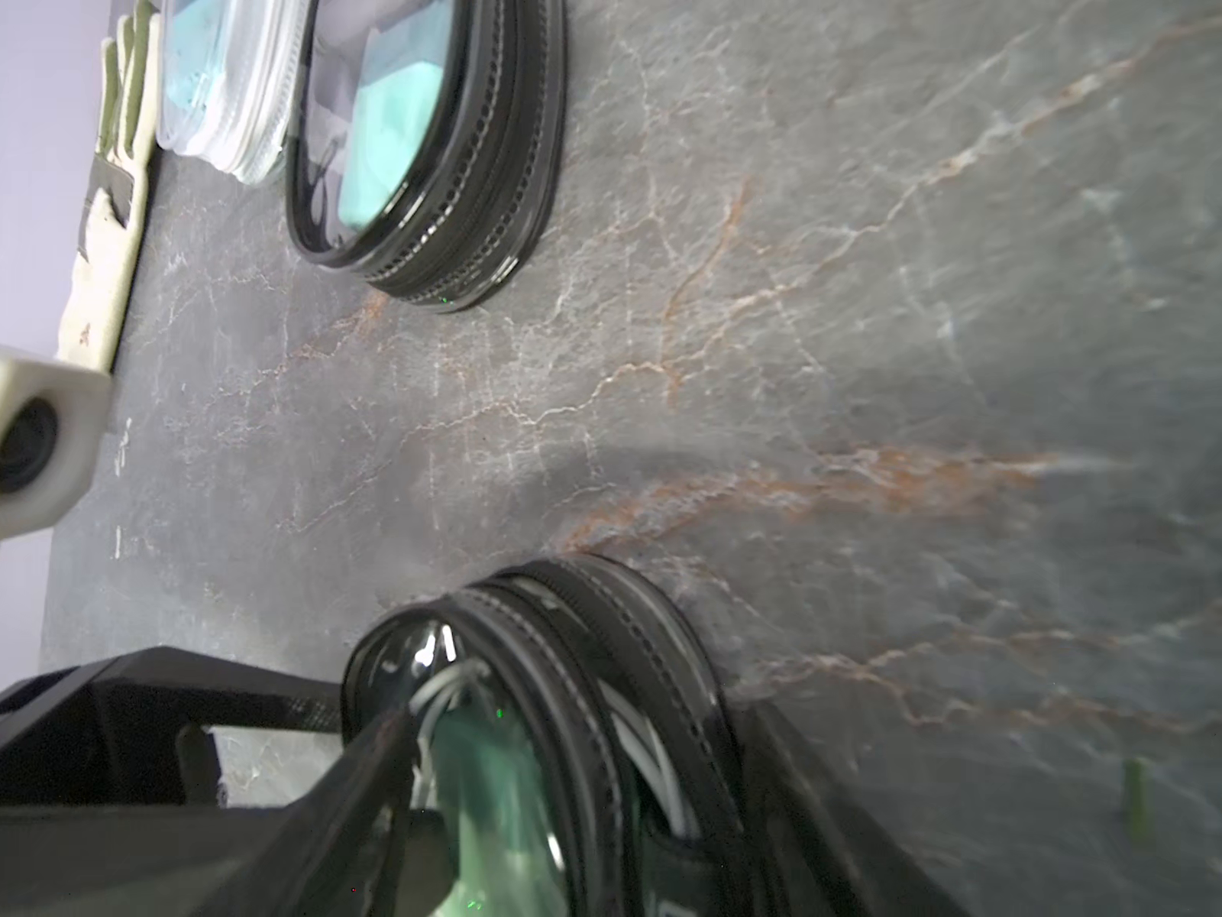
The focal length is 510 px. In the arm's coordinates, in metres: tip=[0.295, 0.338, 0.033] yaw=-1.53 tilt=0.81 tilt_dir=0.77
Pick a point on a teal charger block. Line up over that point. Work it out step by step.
Teal charger block: at (496, 793)
Going straight down, the gripper lands at: (576, 738)
Offset right in the picture ≈ -0.010 m
Offset up in the picture ≈ -0.008 m
Picture right, in the arm's axes = (cos(yaw), sin(yaw)) = (cos(-1.53), sin(-1.53)) = (0.041, -0.999)
Picture up, in the arm's axes = (-sin(yaw), cos(yaw)) = (0.999, 0.041)
Move = offset right · picture right + offset up · picture up = -0.010 · (0.041, -0.999) + (-0.008) · (0.999, 0.041) = (-0.008, 0.010) m
Goal = tip + move = (0.295, 0.338) + (-0.008, 0.010) = (0.287, 0.348) m
Length of the move = √((-0.008)² + 0.010²) = 0.013 m
Lined up before the move (within 0.02 m)? 0.013 < 0.02, so yes
